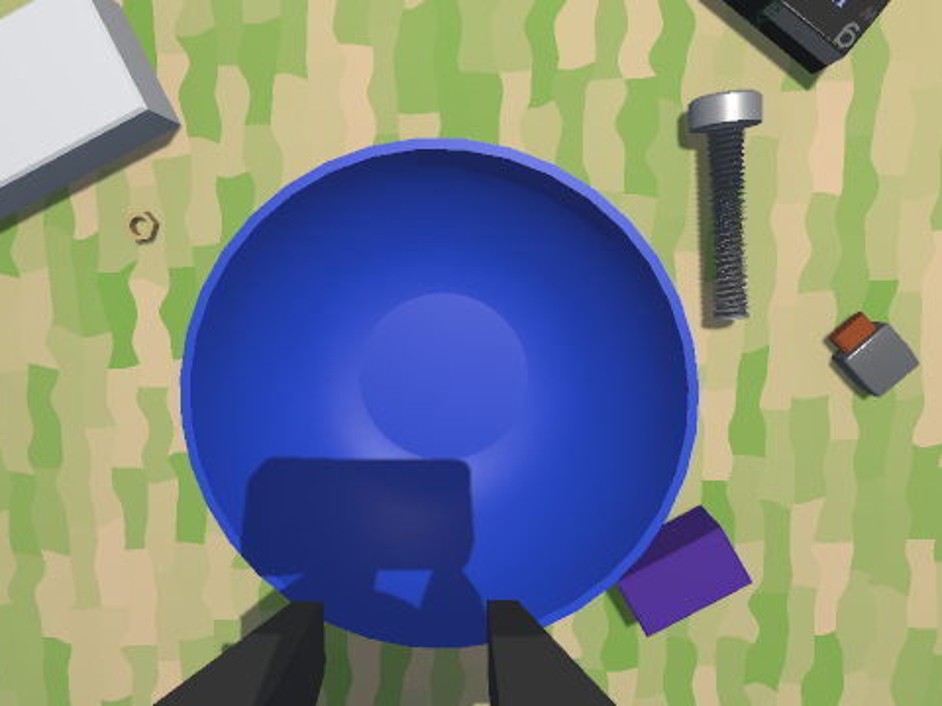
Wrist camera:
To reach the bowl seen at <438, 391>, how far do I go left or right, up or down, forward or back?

0.3 cm right, then 2.1 cm up, then 13.2 cm forward

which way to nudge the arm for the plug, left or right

right

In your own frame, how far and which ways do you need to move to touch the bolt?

9.8 cm right, then 9.5 cm up, then 11.8 cm forward

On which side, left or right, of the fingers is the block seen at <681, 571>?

right

